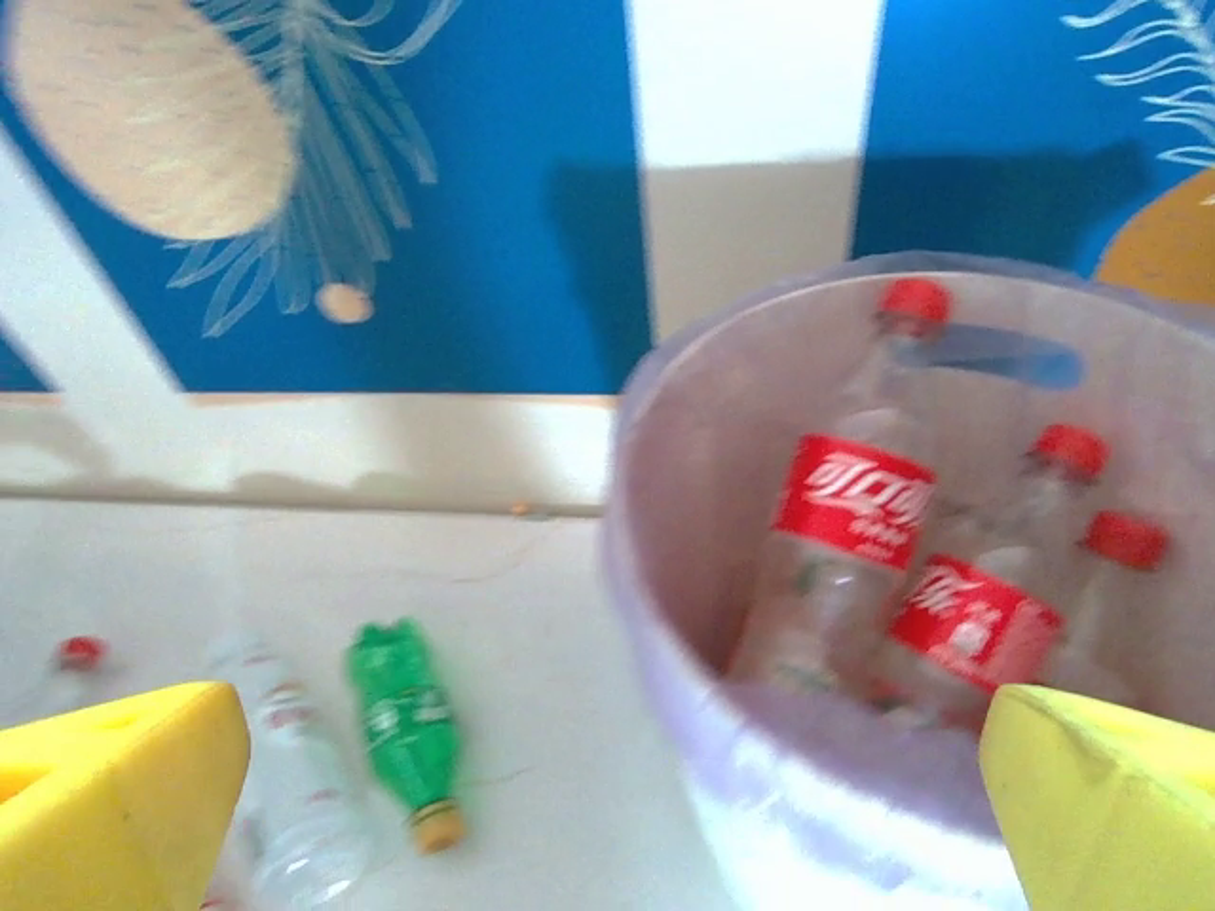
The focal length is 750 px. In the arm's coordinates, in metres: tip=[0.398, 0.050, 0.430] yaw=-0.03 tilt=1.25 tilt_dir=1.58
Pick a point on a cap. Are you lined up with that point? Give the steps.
Cap: pixel (1128, 539)
Going straight down, the gripper lands: below the picture
Offset right in the picture ~ 0.220 m
Offset up in the picture ~ 0.175 m
Picture right, in the arm's axes = (cos(yaw), sin(yaw)) = (cos(-0.03), sin(-0.03)) = (1.000, -0.030)
Picture up, in the arm's axes = (-sin(yaw), cos(yaw)) = (0.030, 1.000)
Move = offset right * picture right + offset up * picture up = 0.220 * (1.000, -0.030) + 0.175 * (0.030, 1.000) = (0.225, 0.168) m
Goal = tip + move = (0.398, 0.050) + (0.225, 0.168) = (0.623, 0.218) m
Distance to move = sqrt(0.225**2 + 0.168**2) = 0.281 m
Lined up (within 0.02 m)? 0.281 >= 0.02, so no
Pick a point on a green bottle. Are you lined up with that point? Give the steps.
Green bottle: pixel (411, 731)
Going straight down, the gripper lands: below the picture
Offset right in the picture ~ -0.167 m
Offset up in the picture ~ 0.166 m
Picture right, in the arm's axes = (cos(yaw), sin(yaw)) = (cos(-0.03), sin(-0.03)) = (1.000, -0.030)
Picture up, in the arm's axes = (-sin(yaw), cos(yaw)) = (0.030, 1.000)
Move = offset right * picture right + offset up * picture up = -0.167 * (1.000, -0.030) + 0.166 * (0.030, 1.000) = (-0.162, 0.171) m
Goal = tip + move = (0.398, 0.050) + (-0.162, 0.171) = (0.236, 0.221) m
Distance to move = sqrt((-0.162)**2 + 0.171**2) = 0.236 m
Lined up (within 0.02 m)? 0.236 >= 0.02, so no
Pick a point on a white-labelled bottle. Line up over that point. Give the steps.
White-labelled bottle: pixel (300, 824)
Going straight down, the gripper lands: below the picture
Offset right in the picture ~ -0.220 m
Offset up in the picture ~ 0.107 m
Picture right, in the arm's axes = (cos(yaw), sin(yaw)) = (cos(-0.03), sin(-0.03)) = (1.000, -0.030)
Picture up, in the arm's axes = (-sin(yaw), cos(yaw)) = (0.030, 1.000)
Move = offset right * picture right + offset up * picture up = -0.220 * (1.000, -0.030) + 0.107 * (0.030, 1.000) = (-0.217, 0.114) m
Goal = tip + move = (0.398, 0.050) + (-0.217, 0.114) = (0.181, 0.164) m
Distance to move = sqrt((-0.217)**2 + 0.114**2) = 0.245 m
Already lined up (within 0.02 m)? 0.245 >= 0.02, so no
